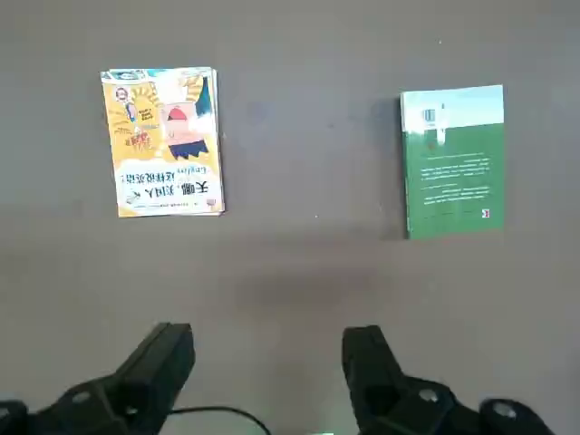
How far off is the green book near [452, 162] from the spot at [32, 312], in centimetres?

Estimated: 79.8 centimetres.

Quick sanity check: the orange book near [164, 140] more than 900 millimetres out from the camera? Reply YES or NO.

NO

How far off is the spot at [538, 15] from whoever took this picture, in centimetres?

I'd estimate 56.4 centimetres.

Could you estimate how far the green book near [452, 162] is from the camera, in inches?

22.9 inches from the camera.

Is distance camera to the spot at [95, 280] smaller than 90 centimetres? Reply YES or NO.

YES

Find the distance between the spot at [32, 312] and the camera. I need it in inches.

Somewhere near 25.4 inches.

